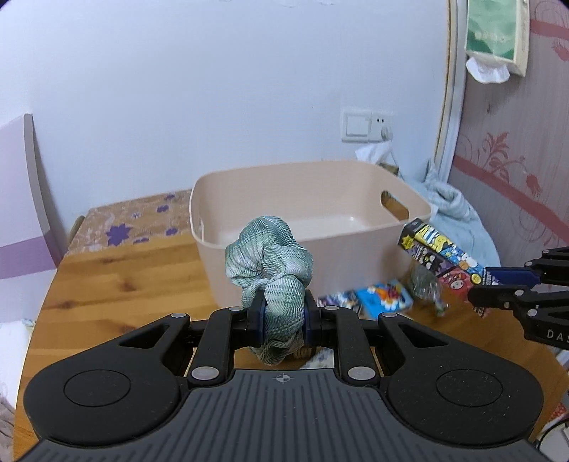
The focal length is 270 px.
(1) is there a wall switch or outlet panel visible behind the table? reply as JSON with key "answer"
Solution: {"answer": "yes"}
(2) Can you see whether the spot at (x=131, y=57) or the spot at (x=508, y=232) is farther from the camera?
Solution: As for the spot at (x=131, y=57) and the spot at (x=508, y=232), the farther away is the spot at (x=508, y=232).
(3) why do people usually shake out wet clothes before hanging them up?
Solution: It loosens wrinkles and helps them dry faster.
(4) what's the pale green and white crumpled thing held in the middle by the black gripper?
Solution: a crumpled cloth
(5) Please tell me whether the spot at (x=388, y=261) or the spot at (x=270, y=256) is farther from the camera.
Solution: When the spot at (x=388, y=261) and the spot at (x=270, y=256) are compared by camera distance, the farther is the spot at (x=388, y=261).
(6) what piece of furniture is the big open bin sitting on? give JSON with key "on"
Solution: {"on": "wooden table"}
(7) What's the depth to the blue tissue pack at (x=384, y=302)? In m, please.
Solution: The photo places the blue tissue pack at (x=384, y=302) at a depth of 0.300m.
